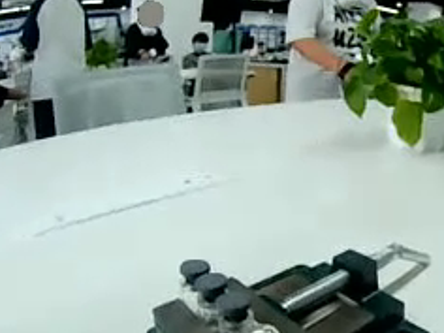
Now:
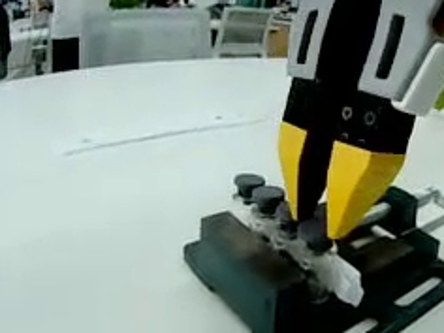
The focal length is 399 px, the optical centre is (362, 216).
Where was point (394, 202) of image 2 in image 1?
[350, 267]
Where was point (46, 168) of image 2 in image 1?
[21, 248]
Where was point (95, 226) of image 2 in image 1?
[66, 311]
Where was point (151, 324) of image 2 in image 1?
out of view
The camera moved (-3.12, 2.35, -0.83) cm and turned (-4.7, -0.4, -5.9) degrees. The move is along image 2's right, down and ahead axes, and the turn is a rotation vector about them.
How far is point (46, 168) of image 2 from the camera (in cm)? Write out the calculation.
Match in image 1: (21, 248)
Lens distortion: too large to triangulate
Depth by eye ≈ 33.9 cm
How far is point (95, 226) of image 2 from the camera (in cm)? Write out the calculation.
Match in image 1: (66, 311)
Lens distortion: too large to triangulate
Depth by eye ≈ 27.0 cm
